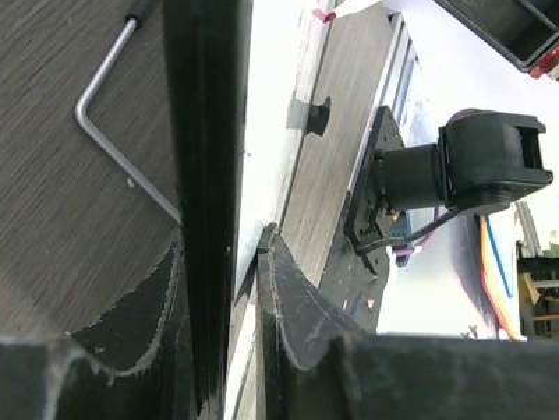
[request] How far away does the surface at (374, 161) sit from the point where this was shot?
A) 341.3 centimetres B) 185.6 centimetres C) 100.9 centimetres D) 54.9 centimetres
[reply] D
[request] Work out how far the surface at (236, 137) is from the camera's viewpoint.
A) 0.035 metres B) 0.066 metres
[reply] B
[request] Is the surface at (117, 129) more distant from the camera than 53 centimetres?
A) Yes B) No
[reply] B
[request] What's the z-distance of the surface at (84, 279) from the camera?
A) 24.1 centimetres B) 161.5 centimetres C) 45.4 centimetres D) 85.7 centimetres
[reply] A
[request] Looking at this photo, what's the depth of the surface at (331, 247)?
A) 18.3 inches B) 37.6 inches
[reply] A
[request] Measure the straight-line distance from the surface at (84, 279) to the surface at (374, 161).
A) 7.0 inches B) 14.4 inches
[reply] B
